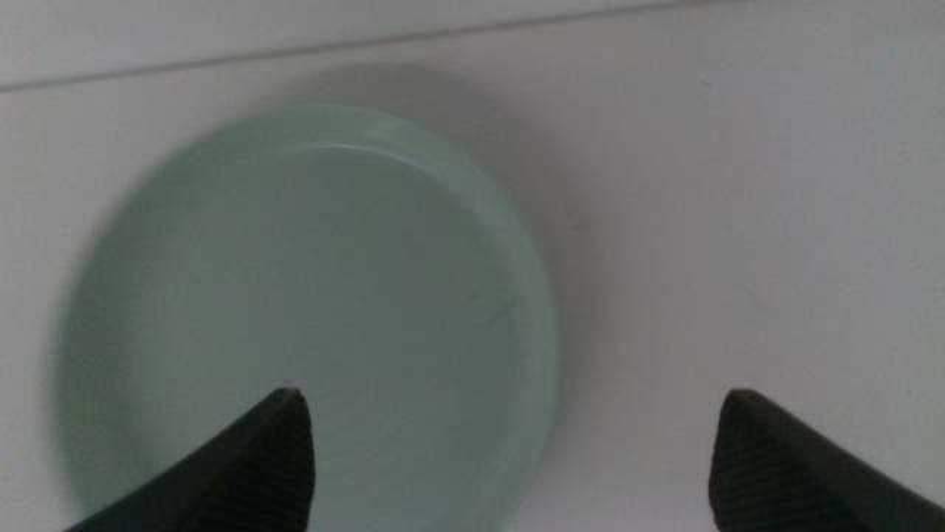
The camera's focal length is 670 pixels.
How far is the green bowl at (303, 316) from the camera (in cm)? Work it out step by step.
Actual size ≈ 19.2 cm
Edge pixels: (68, 300), (557, 335)
Size in pixels = √((557 - 68)² + (335 - 300)²) = 490 px
Distance from the camera = focal length · actual size / size in pixels = 670 · 19.2 / 490 = 26.3 cm
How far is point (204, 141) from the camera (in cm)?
26.6
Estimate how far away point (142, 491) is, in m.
0.083
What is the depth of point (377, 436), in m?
0.254
